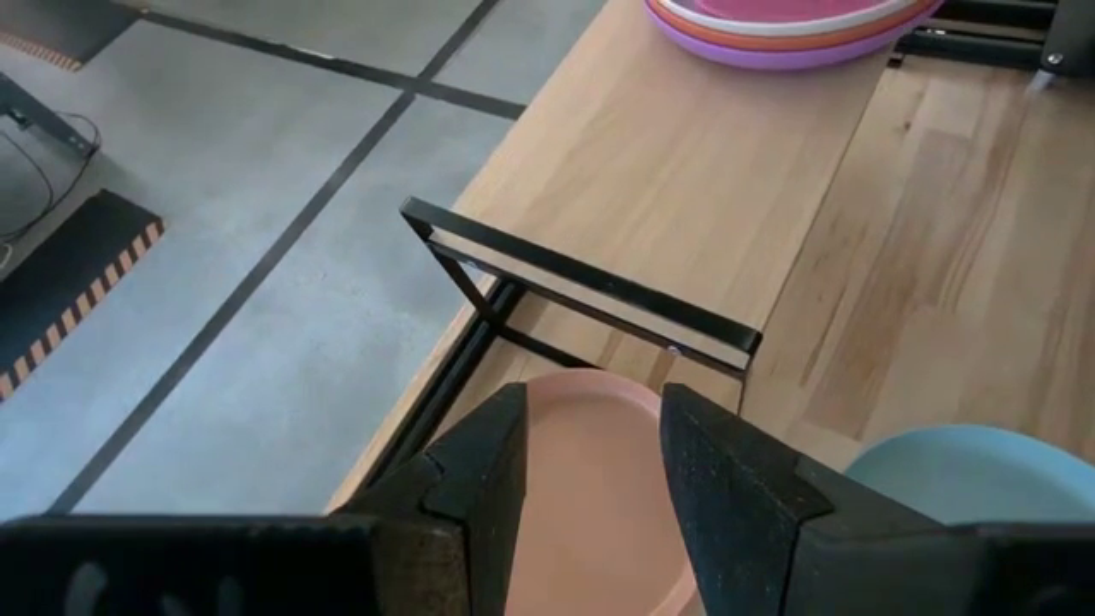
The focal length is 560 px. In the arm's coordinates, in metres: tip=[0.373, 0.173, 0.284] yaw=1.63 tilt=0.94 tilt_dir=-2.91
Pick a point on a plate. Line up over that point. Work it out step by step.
Plate: at (603, 556)
Going straight down, the gripper lands at: (678, 584)
Gap right in the picture ≈ -0.047 m
Gap up in the picture ≈ 0.018 m
Picture right, in the arm's axes = (cos(yaw), sin(yaw)) = (cos(1.63), sin(1.63)) = (-0.059, 0.998)
Picture up, in the arm's axes = (-sin(yaw), cos(yaw)) = (-0.998, -0.059)
Move = gap right × picture right + gap up × picture up = -0.047 × (-0.059, 0.998) + 0.018 × (-0.998, -0.059) = (-0.015, -0.048) m
Goal = tip + move = (0.373, 0.173) + (-0.015, -0.048) = (0.358, 0.125) m
Distance to move = √((-0.015)² + (-0.048)²) = 0.050 m
Lined up before the move (within 0.02 m)? 0.050 ≥ 0.02, so no
